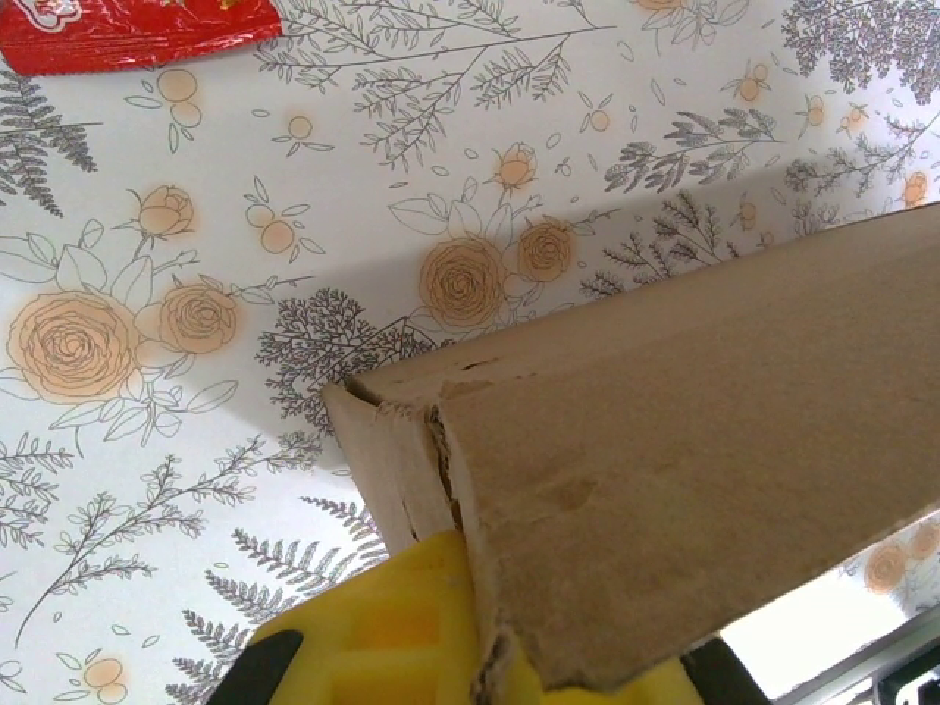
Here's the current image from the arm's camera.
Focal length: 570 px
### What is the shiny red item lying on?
It's lying on the white surface with the floral print.

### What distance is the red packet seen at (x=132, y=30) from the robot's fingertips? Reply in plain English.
The red packet seen at (x=132, y=30) is 202 millimetres away.

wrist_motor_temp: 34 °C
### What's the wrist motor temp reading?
The wrist motor temperature reads 34 °C.

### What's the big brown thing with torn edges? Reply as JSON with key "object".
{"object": "cardboard box"}

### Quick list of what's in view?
Cardboard box, red packet, yellow gripper fingers, floral-patterned surface

